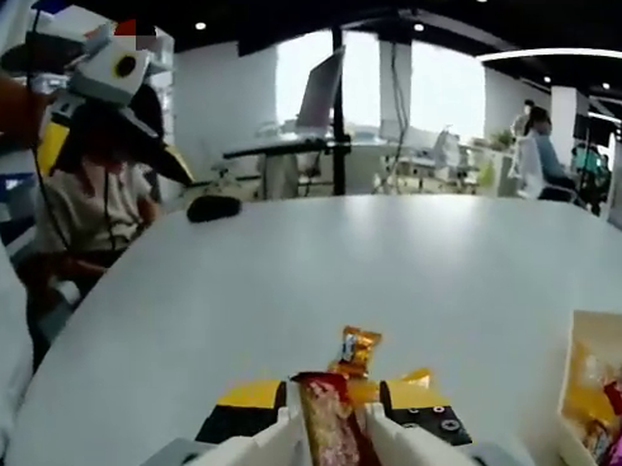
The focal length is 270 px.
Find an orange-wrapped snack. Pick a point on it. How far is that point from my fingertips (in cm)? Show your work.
Where the fingertips would meet: at (357, 367), depth ≈ 12.8 cm
Orange-wrapped snack: at (359, 343), depth ≈ 17.4 cm
Ahead = object depth - fingertip depth = 17.4 - 12.8 = 4.6 cm
Right of the fingertips ≈ 0.6 cm
Down from the fingertips ≈ 0.3 cm
Straight-line distance = √(ahead² + right² + down²) = √(4.6² + 0.6² + 0.3²) = 4.6 cm
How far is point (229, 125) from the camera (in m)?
3.62
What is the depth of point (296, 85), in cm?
353.4
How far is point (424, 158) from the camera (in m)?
3.06
